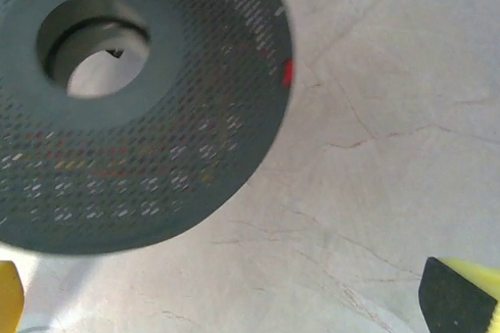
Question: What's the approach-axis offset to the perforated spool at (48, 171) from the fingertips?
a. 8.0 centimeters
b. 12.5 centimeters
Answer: a.

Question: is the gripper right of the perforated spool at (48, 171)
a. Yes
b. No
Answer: a.

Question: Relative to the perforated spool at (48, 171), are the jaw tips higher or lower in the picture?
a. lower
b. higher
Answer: a.

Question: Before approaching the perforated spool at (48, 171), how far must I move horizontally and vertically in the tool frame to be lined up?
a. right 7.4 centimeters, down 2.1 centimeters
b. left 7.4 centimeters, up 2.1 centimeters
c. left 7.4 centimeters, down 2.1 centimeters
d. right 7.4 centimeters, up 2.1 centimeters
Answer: c.

